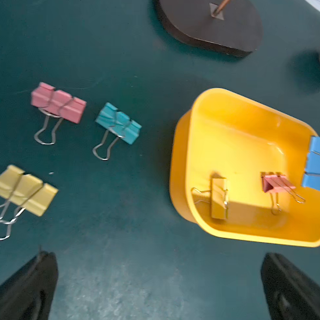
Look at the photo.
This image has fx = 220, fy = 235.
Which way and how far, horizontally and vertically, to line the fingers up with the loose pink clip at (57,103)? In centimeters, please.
11.0 centimetres left, 1.6 centimetres up
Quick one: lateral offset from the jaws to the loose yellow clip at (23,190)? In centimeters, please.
13.0 centimetres left
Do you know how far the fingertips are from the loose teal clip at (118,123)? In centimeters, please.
about 18.3 centimetres
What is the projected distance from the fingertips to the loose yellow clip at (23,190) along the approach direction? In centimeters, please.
about 10.4 centimetres
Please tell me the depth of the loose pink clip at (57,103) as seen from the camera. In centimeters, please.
about 23.8 centimetres
